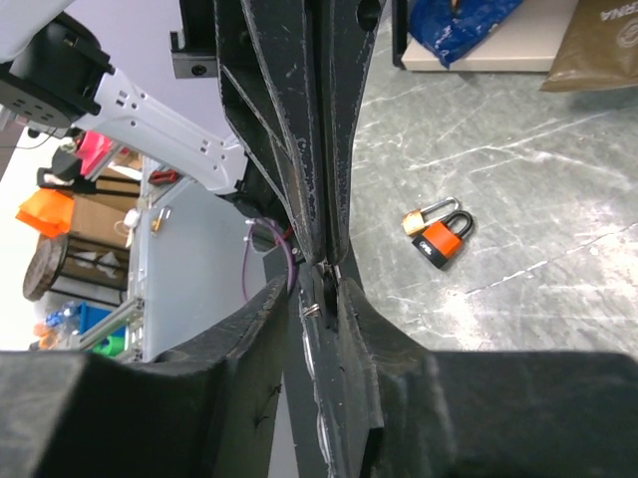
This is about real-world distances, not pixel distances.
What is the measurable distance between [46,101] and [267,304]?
0.375 metres

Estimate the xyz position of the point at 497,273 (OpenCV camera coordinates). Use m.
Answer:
(0.188, 0.040, 0.427)

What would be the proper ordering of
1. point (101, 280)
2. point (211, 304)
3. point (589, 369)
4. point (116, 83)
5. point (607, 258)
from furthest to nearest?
point (101, 280) > point (211, 304) > point (116, 83) > point (607, 258) > point (589, 369)

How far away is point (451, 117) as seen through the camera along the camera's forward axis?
0.530 meters

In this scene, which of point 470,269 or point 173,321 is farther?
point 173,321

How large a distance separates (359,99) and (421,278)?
1.266ft

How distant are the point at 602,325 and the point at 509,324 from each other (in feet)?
0.262

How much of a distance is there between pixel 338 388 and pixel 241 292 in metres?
0.260

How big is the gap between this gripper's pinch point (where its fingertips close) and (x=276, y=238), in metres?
0.505

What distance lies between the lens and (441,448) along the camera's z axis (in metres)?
0.030

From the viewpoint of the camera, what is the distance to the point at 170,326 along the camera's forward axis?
78.6cm

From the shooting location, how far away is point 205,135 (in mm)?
494

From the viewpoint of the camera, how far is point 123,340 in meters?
0.894

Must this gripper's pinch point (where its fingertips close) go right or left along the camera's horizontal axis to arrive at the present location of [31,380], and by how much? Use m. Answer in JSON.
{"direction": "left", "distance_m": 0.020}

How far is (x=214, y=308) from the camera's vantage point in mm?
712

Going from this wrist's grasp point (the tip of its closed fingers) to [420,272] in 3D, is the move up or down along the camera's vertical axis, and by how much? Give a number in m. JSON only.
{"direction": "down", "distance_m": 0.025}

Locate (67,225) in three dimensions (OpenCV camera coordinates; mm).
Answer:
(-1436, -63, 2152)

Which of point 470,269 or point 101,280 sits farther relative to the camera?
point 101,280

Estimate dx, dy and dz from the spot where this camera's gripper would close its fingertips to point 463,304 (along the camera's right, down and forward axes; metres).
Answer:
(0.159, 0.057, 0.290)

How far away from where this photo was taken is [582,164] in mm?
407

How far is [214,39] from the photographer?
0.509 feet

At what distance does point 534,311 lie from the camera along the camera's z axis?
39.2 centimetres

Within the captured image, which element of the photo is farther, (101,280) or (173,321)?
(101,280)

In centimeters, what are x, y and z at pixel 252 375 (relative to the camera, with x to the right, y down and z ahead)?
(-1.6, 3.1, 8.6)

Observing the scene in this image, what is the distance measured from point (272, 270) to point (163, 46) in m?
0.433

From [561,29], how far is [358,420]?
528 millimetres

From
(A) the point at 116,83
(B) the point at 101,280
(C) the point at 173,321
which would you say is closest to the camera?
(A) the point at 116,83
